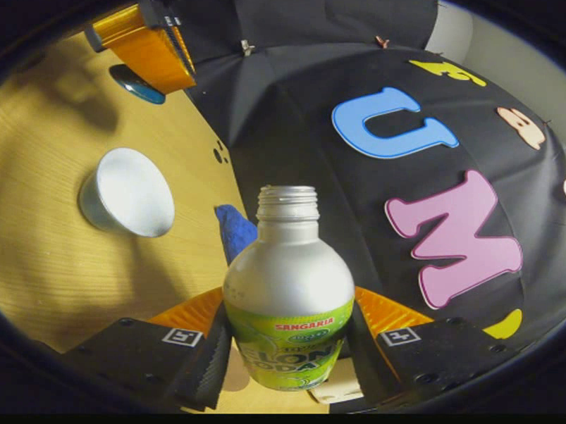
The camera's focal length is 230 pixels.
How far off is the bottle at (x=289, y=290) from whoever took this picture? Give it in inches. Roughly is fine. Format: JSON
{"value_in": 4}
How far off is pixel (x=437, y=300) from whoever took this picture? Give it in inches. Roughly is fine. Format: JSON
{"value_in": 15}
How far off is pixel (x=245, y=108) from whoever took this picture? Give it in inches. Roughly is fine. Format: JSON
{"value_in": 23}
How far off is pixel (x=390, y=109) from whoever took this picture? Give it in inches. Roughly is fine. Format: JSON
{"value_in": 20}
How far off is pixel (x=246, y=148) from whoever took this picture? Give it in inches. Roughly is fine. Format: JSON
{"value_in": 24}
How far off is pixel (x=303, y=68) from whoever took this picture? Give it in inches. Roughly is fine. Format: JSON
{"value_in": 21}
